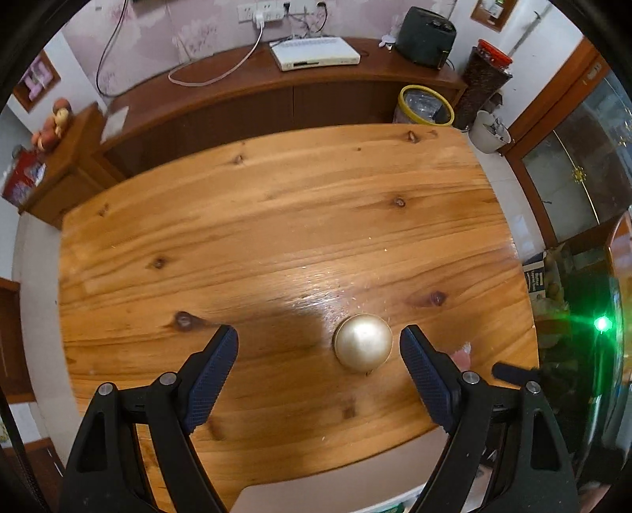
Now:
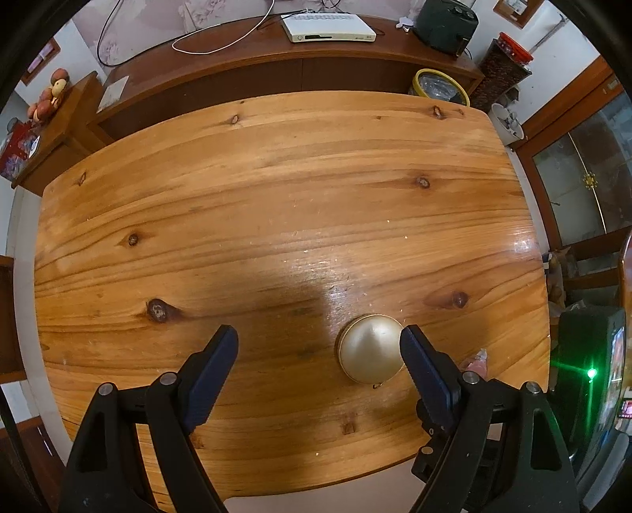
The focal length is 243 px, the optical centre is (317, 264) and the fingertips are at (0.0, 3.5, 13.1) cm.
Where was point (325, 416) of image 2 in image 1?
[327, 403]
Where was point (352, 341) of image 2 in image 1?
[345, 337]
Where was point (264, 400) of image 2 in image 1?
[275, 391]
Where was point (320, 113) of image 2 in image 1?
[310, 150]
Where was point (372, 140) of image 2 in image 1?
[355, 169]
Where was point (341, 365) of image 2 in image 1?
[338, 357]
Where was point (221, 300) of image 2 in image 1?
[237, 309]
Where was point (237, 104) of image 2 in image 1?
[239, 145]
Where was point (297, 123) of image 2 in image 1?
[291, 160]
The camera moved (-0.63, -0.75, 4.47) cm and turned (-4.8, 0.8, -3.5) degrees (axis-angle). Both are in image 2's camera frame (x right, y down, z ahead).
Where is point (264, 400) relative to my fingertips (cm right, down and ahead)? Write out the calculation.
Same point in image 1: (275, 391)
Lens distortion: too large to triangulate
Depth by eye ≈ 16.2 cm
Right of the camera ≈ -4.0 cm
Down from the camera ≈ 10.5 cm
Offset = (right, down, depth) − fingertips = (-4.0, 10.5, 16.2) − (0.0, 3.5, 13.1) = (-4.0, 7.0, 3.1) cm
If I closed now, would that point be between the fingertips? no
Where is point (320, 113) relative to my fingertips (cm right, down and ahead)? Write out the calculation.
Same point in image 1: (310, 150)
Lens distortion: too large to triangulate
Depth by eye ≈ 20.3 cm
Right of the camera ≈ 0.3 cm
Down from the camera ≈ -14.6 cm
Offset = (right, down, depth) − fingertips = (0.3, -14.6, 20.3) − (0.0, 3.5, 13.1) = (0.3, -18.1, 7.2) cm
If I closed now, would that point be between the fingertips? no
